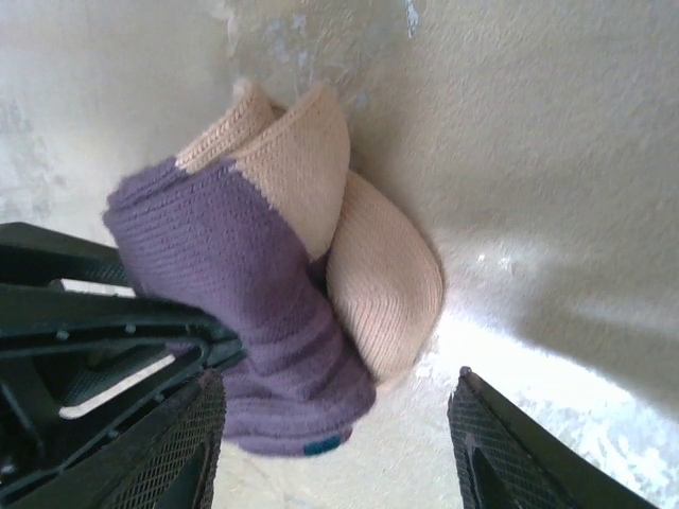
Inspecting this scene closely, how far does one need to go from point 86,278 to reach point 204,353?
1.93 inches

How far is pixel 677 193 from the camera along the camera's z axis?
0.078m

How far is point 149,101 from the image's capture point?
0.621ft

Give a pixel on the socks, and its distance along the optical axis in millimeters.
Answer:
(249,308), 104 millimeters

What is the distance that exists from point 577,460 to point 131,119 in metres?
0.221

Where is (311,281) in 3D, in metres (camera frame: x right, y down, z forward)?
(-0.007, 0.008, 0.114)

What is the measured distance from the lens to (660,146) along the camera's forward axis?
0.078 meters

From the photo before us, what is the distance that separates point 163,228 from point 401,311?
0.205ft

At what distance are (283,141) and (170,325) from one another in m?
0.061

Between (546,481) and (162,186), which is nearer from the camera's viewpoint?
(546,481)

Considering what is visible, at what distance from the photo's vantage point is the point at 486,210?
4.04 inches

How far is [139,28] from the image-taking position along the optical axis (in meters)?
0.178

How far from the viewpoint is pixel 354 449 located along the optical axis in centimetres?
16.1

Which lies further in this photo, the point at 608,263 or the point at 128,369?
the point at 128,369

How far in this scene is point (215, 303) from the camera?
106 mm

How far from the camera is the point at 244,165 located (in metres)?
0.088

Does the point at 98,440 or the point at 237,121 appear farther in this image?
the point at 98,440

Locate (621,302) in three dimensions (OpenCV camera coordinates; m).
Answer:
(0.061, 0.011, 0.089)
